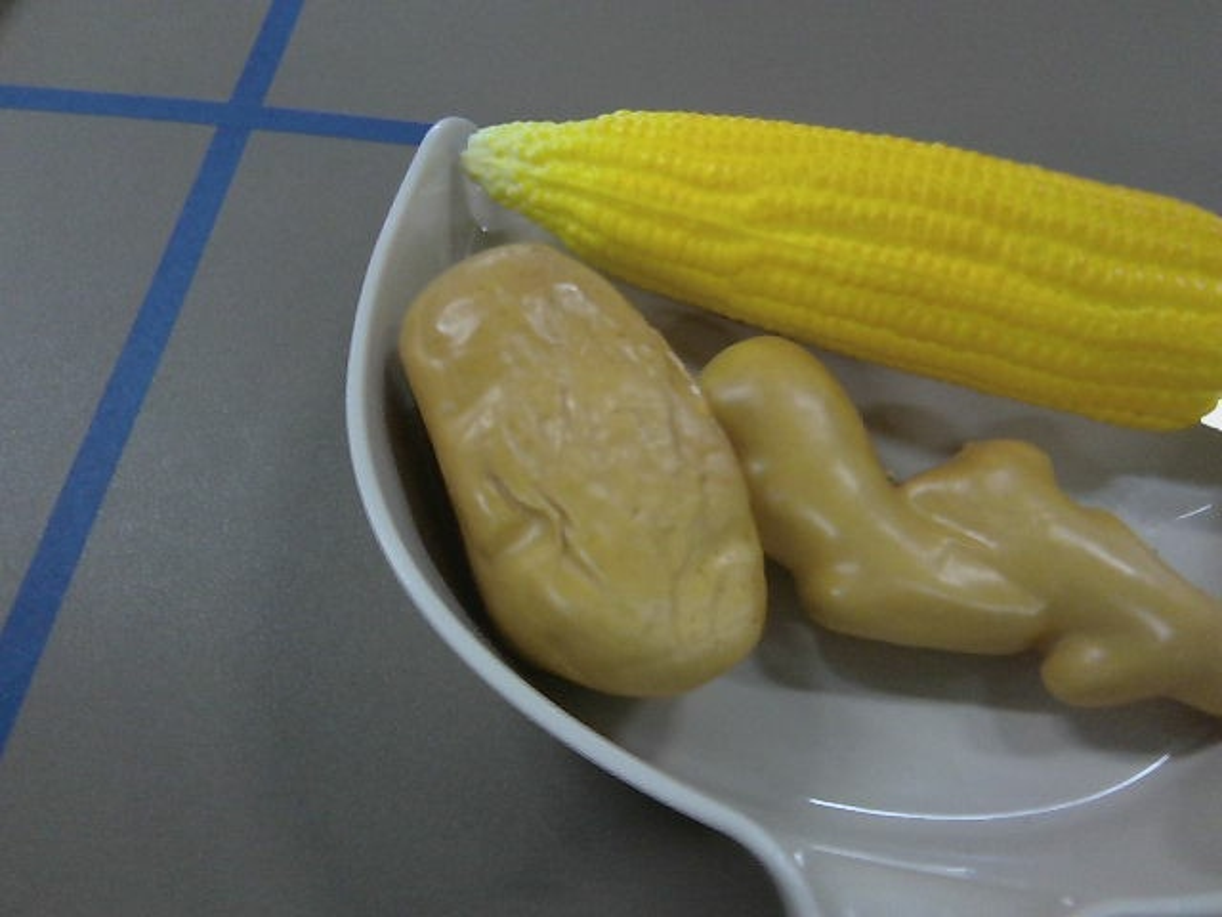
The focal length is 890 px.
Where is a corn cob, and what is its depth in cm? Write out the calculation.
Position in the image: (995, 276)
Opposite edges: (824, 346), (876, 136)
Span in pixels = √((876 − 824)² + (346 − 136)²) = 216 px
True span ≈ 4.4 cm
Depth = focal length × true span ÷ span in pixels = 890 × 4.4 ÷ 216 = 18.1 cm
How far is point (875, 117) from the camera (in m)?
0.281
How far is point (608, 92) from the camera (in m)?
0.279
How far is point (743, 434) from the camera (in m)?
0.177
